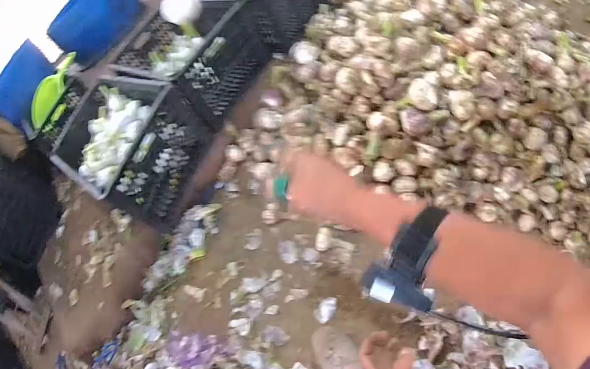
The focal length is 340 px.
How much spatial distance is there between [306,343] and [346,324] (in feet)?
0.329

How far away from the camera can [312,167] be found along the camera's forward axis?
335 mm

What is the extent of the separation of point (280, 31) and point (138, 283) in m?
0.833

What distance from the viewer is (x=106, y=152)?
32.51 inches

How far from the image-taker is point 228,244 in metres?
0.903

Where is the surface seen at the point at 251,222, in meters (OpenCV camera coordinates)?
(-0.122, 0.101, 0.919)

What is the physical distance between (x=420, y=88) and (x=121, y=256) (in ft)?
2.864

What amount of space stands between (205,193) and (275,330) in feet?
1.403

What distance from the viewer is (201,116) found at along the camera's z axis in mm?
839

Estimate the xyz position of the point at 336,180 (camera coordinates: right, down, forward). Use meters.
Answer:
(0.038, -0.004, 0.312)

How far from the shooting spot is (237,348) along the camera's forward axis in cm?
75.6

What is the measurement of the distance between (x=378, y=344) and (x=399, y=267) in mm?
184

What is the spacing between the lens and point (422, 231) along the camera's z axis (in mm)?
262

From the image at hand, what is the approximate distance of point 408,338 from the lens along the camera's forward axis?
0.647m

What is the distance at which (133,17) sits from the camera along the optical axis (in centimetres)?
155.5

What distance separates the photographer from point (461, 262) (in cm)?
23.4

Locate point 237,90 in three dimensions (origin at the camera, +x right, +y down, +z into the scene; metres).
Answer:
(-0.169, -0.253, 0.910)
